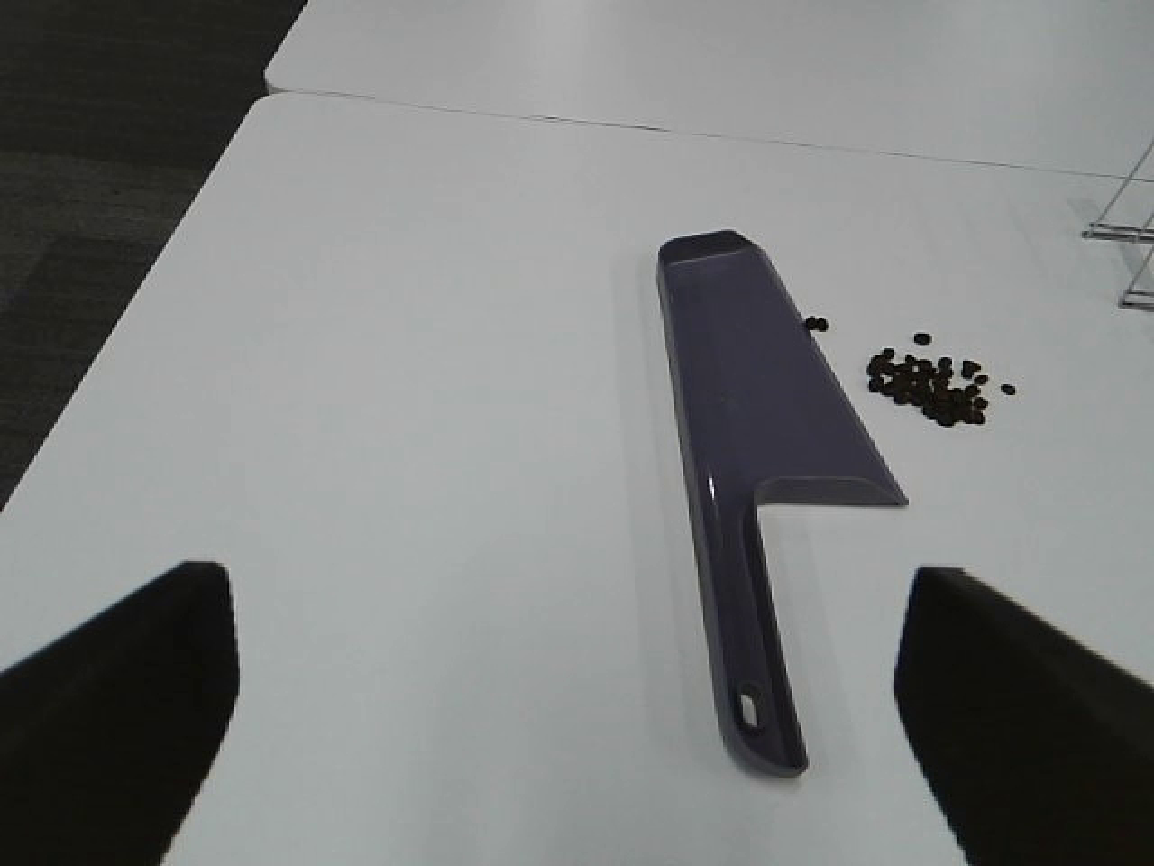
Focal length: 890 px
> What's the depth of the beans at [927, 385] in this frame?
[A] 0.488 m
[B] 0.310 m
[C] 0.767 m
[A]
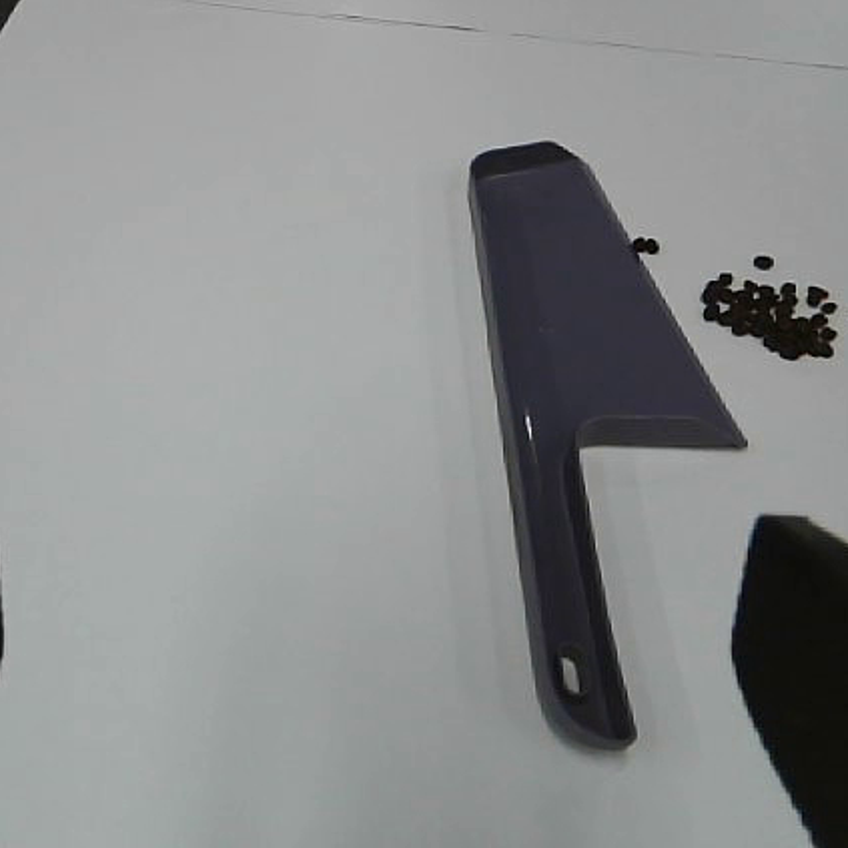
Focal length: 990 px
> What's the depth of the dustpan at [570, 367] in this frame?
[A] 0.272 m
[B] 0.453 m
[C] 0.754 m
[B]
